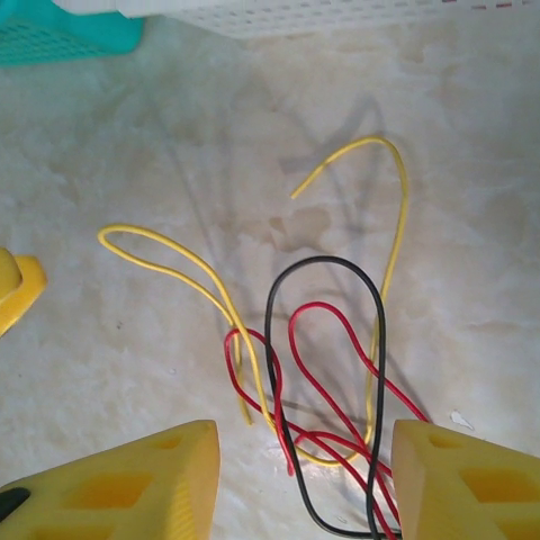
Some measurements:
Is the end effector offset to the left relative to the white basket at (228, 17)? Format: JSON
=> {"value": false}
For the teal basket at (26, 33), the stationary target, which direction must the white basket at (228, 17) be moved horizontally in the image? Format: JSON
=> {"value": "left"}
